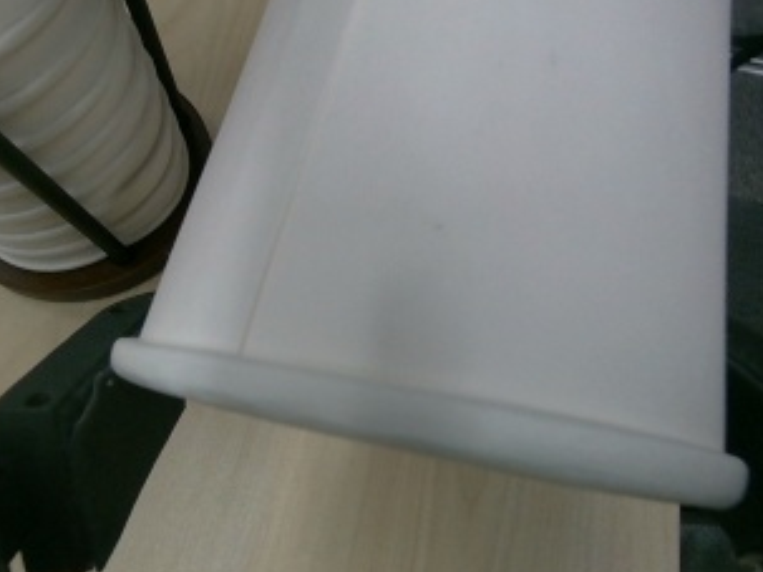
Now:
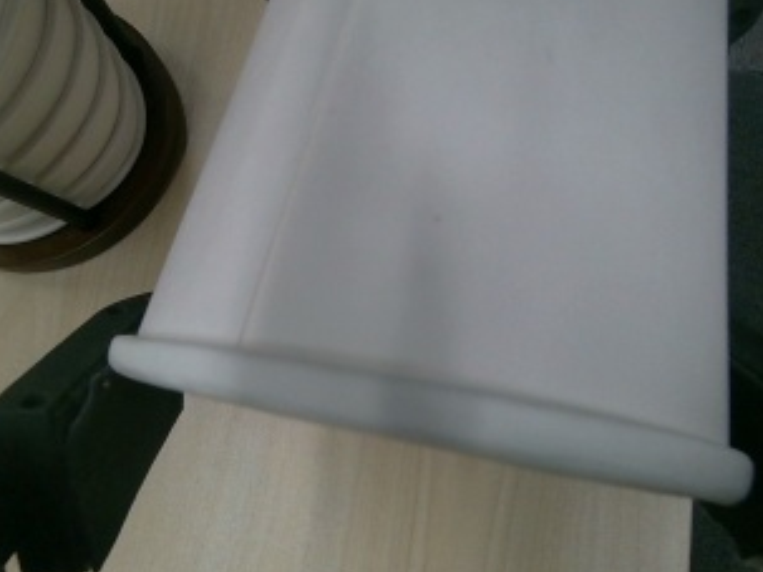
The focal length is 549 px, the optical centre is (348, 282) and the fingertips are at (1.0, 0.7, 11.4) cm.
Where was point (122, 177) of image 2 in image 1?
[160, 221]
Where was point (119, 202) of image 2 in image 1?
[153, 244]
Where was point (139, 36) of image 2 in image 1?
[194, 111]
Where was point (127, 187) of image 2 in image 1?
[161, 231]
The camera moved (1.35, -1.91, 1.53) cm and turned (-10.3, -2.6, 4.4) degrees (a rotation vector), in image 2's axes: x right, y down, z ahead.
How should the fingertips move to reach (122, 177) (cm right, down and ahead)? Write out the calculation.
In image 1: (160, 221)
Lens distortion: small
With the camera's turn undone = (160, 221) rotated by (10.3, 2.6, -4.4) degrees = (174, 134)
Disparity in x = 174 − 122 = 52 px
Pixels from centre = 174 − 348 = -174 px
Depth = (focal length × move right − pixels from centre × move ahead) / disparity = (549 × 1.35 − (-174) × 1.53) / 52 = (741.15 − (-266.22)) / 52 = 1007.37 / 52 = 19.4 cm
Right of the camera = (x − centre x) × depth / focal length = (122 − 348) × 19.4 / 549 = -8.0 cm
Down from the camera = (y − centre y) × depth / focal length = (177 − 282) × 19.4 / 549 = -3.7 cm
Offset = (right, down, depth) − fingertips = (-8.0, -3.7, 19.4) − (1.0, 0.7, 11.4) = (-9.0, -4.4, 8.0) cm
Between the fingers? no
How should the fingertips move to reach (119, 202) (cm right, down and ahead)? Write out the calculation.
In image 1: (153, 244)
Lens distortion: small
With the camera's turn undone = (153, 244) rotated by (10.3, 2.6, -4.4) degrees = (170, 158)
Disparity in x = 170 − 119 = 51 px
Pixels from centre = 170 − 348 = -178 px
Depth = (focal length × move right − pixels from centre × move ahead) / disparity = (549 × 1.35 − (-178) × 1.53) / 51 = (741.15 − (-272.34)) / 51 = 1013.49 / 51 = 19.9 cm
Right of the camera = (x − centre x) × depth / focal length = (119 − 348) × 19.9 / 549 = -8.3 cm
Down from the camera = (y − centre y) × depth / focal length = (202 − 282) × 19.9 / 549 = -2.9 cm
Offset = (right, down, depth) − fingertips = (-8.3, -2.9, 19.9) − (1.0, 0.7, 11.4) = (-9.3, -3.6, 8.5) cm
Between the fingers? no
